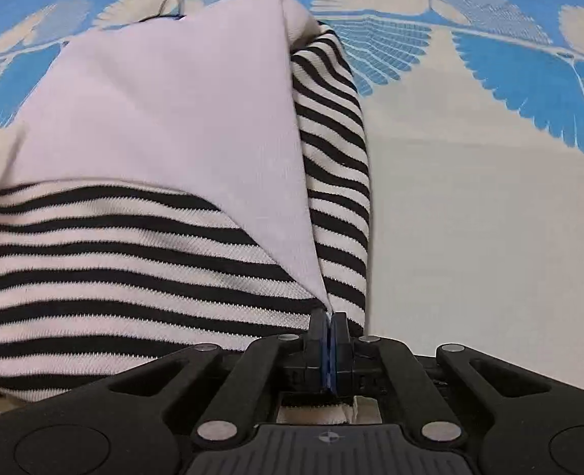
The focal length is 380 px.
the spot at pixel x=406, y=14 camera distance (centimeters): 34
distance camera to the spot at pixel x=459, y=216 (centimeters): 22
depth reading for the spot at pixel x=548, y=300 (centimeters): 19
depth to the spot at pixel x=435, y=166 (centimeters): 24
closest to lens, the spot at pixel x=344, y=349 or the spot at pixel x=352, y=276: spot at pixel x=344, y=349
the spot at pixel x=371, y=364 camera range (centimeters): 9
real distance the spot at pixel x=459, y=216 to the spot at pixel x=344, y=349 (centimeters): 16
